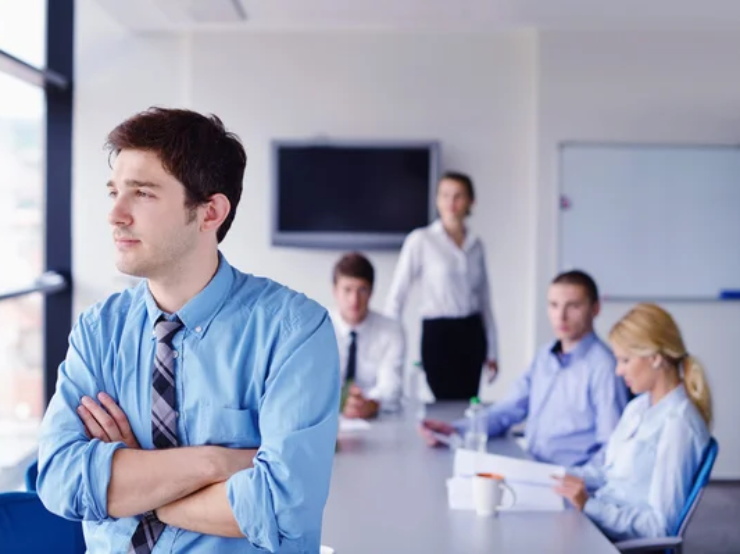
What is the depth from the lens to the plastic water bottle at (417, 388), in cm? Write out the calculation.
Opposite edges: (418, 361), (418, 422)
True size across the view ≈ 26.5 cm
Size in pixels = 422 - 361 = 61 px
Focal length ≈ 970 px
Depth = focal length * true size / size in pixels = 970 * 26.5 / 61 = 421.4 cm
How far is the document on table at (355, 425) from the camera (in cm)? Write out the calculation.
Opposite edges: (338, 424), (371, 424)
True size across the view ≈ 12.2 cm
Size in pixels = 371 - 338 = 33 px
Depth = focal length * true size / size in pixels = 970 * 12.2 / 33 = 358.6 cm
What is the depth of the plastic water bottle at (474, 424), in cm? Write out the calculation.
Opposite edges: (477, 396), (475, 450)
True size across the view ≈ 19.4 cm
Size in pixels = sqrt((477 - 475)^2 + (450 - 396)^2) = 54 px
Depth = focal length * true size / size in pixels = 970 * 19.4 / 54 = 348.5 cm
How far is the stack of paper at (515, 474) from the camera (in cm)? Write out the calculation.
Opposite edges: (447, 497), (564, 499)
True size across the view ≈ 31.3 cm
Size in pixels = sqrt((564 - 447)^2 + (499 - 497)^2) = 117 px
Depth = focal length * true size / size in pixels = 970 * 31.3 / 117 = 259.5 cm
